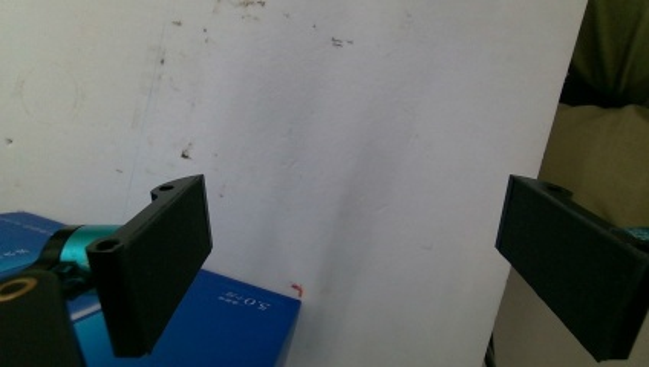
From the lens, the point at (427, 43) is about 238 mm away.
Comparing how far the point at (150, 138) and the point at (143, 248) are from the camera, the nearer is the point at (143, 248).
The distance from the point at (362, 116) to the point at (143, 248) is 198 mm.
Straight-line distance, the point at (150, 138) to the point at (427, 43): 222 mm.
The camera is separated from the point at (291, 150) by 250 mm.
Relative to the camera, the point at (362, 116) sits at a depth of 244 mm.
